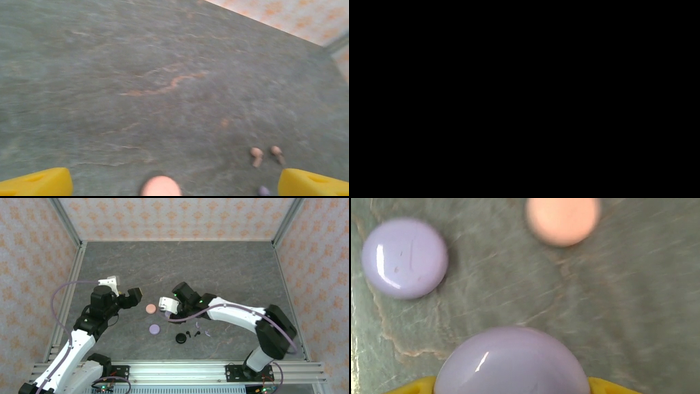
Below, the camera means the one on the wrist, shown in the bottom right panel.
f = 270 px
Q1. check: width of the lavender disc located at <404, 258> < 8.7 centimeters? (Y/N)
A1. Y

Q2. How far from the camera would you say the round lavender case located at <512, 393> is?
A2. 7.5 centimeters

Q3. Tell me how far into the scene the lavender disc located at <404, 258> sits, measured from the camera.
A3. 15.6 centimeters

